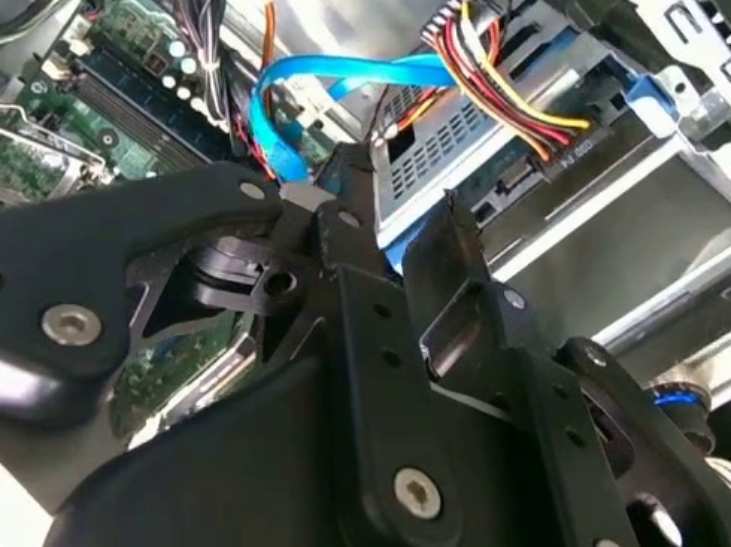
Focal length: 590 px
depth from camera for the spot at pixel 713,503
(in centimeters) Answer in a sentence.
The distance between the lens and the spot at pixel 713,503 is 9.0 cm.
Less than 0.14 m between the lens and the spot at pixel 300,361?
Yes.
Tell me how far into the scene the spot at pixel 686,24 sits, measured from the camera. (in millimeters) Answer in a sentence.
The distance from the camera to the spot at pixel 686,24 is 151 mm.
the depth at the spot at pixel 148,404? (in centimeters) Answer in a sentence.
The spot at pixel 148,404 sits 37.4 cm from the camera.
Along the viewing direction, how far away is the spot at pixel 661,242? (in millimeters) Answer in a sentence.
From the lens, the spot at pixel 661,242 is about 246 mm away.
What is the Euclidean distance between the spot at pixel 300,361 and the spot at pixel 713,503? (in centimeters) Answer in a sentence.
Going straight from the spot at pixel 300,361 to the spot at pixel 713,503 covers 6.5 cm.
